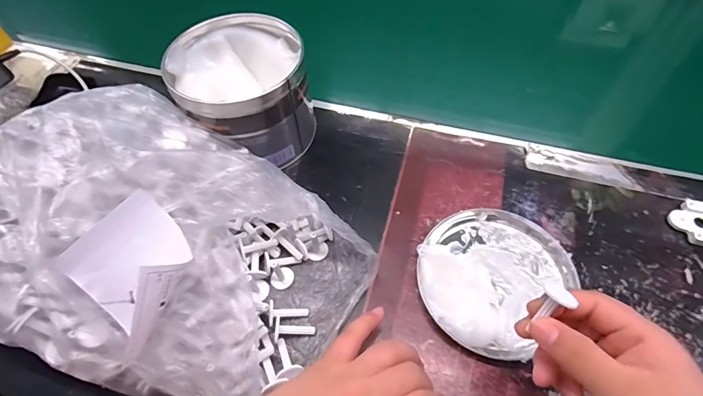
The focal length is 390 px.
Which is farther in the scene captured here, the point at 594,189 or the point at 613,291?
the point at 594,189

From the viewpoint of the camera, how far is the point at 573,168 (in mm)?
399

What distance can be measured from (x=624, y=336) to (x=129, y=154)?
329mm

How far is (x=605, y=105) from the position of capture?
85.7 centimetres

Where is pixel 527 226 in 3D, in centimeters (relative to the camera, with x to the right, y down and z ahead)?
(16.2, 2.6, 35.8)

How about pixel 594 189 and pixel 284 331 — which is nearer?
pixel 284 331

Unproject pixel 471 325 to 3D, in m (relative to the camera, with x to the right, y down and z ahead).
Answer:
(0.092, 0.098, 0.299)

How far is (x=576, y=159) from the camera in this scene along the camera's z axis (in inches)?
16.08

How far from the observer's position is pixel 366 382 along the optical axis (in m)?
0.244

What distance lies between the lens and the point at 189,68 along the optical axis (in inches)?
15.09

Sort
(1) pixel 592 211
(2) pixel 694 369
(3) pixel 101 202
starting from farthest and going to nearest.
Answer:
1. (1) pixel 592 211
2. (3) pixel 101 202
3. (2) pixel 694 369

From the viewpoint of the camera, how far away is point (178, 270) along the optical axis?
0.252 meters

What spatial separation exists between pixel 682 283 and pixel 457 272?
195 millimetres

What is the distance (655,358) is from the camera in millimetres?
200

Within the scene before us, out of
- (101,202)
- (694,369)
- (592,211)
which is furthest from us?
(592,211)

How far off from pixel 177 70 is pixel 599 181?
0.425 metres

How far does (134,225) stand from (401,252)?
215 mm

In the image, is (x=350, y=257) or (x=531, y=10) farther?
(x=531, y=10)

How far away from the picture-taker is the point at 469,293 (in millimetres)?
308

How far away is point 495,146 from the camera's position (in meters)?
0.419

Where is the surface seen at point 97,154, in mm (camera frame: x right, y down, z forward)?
(-180, -31, 277)

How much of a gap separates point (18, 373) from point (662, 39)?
104.6 cm
